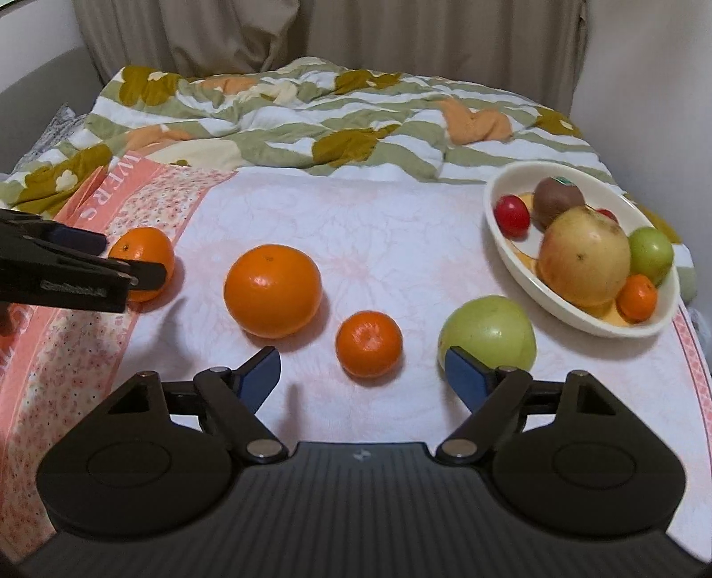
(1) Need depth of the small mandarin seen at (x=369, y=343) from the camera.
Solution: 17.0 cm.
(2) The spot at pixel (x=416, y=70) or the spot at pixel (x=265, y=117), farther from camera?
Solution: The spot at pixel (x=416, y=70).
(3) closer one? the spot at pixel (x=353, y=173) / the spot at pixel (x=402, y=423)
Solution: The spot at pixel (x=402, y=423).
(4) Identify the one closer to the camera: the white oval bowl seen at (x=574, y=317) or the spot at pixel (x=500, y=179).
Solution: The white oval bowl seen at (x=574, y=317).
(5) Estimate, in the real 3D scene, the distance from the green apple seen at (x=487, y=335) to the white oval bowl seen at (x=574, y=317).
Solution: 7.4 cm.
